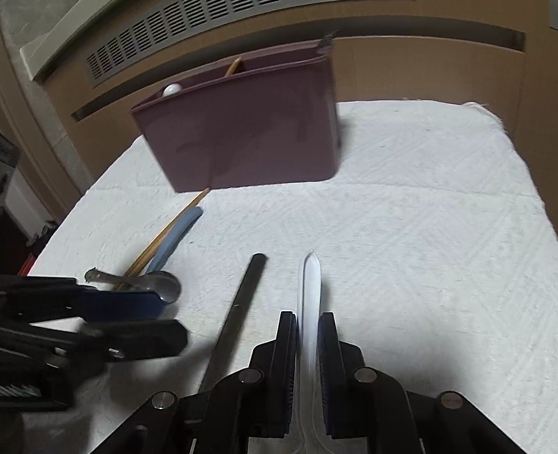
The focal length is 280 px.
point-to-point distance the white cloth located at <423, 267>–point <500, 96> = 31.7 centimeters
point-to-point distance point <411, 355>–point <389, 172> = 15.6 centimeters
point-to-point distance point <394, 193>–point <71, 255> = 35.8 centimeters
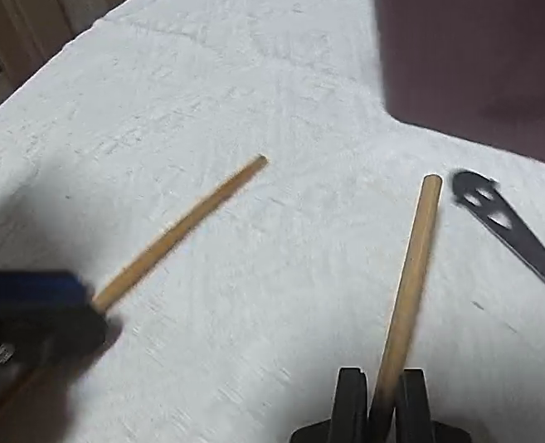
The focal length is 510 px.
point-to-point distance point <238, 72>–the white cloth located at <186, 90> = 2.7 centimeters
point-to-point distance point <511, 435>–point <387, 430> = 3.4 centimeters
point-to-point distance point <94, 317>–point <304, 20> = 19.2 centimeters
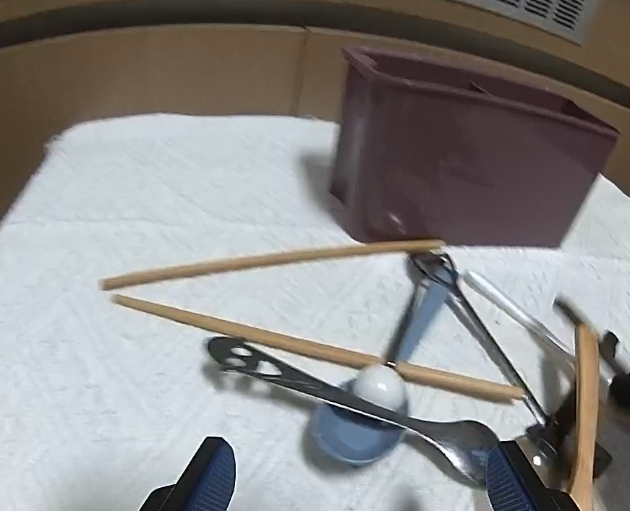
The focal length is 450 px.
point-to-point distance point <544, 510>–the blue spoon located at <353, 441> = 9.1 centimeters
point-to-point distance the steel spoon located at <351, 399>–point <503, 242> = 18.7 centimeters
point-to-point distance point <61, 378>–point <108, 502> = 6.4 centimeters
